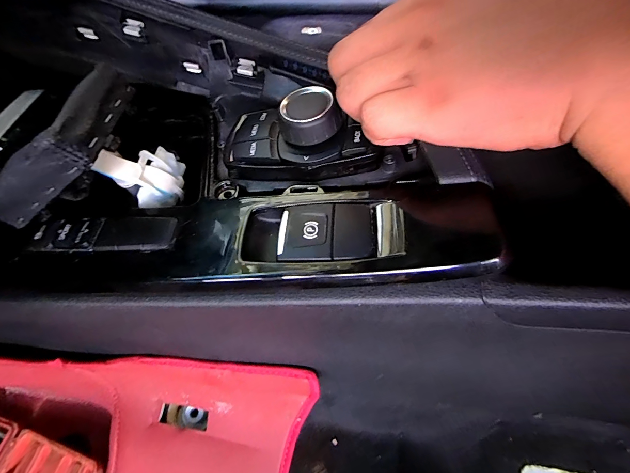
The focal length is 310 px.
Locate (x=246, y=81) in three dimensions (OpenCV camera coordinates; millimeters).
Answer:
(-56, -127, 253)

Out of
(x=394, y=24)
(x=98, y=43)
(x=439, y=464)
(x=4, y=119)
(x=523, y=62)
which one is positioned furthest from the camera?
(x=439, y=464)

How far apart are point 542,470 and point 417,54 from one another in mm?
395

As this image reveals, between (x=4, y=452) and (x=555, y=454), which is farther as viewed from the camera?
(x=4, y=452)

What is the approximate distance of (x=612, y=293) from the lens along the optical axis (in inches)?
5.63

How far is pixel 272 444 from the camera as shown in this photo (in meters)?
0.294

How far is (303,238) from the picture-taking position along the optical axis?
170 mm

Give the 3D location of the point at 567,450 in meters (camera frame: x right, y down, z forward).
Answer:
(0.252, 0.214, 0.308)

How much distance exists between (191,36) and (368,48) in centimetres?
16.0

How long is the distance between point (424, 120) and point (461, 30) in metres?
0.037

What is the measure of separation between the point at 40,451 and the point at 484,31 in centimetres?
56.1

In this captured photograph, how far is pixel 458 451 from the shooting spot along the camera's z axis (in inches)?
12.93

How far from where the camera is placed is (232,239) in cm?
18.2

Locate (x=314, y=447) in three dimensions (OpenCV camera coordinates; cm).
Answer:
(0.0, 24.1, 35.1)

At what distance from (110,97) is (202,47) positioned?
97mm

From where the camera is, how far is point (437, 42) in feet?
0.440

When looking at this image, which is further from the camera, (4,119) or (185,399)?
(185,399)

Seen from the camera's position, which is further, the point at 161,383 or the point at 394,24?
the point at 161,383

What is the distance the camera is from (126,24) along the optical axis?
0.808 feet

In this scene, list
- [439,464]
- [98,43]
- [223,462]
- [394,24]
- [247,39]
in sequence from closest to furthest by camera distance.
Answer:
[394,24], [247,39], [98,43], [223,462], [439,464]

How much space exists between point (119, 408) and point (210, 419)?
0.106 meters

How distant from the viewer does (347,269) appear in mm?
158

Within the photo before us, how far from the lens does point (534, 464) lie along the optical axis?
0.305 m
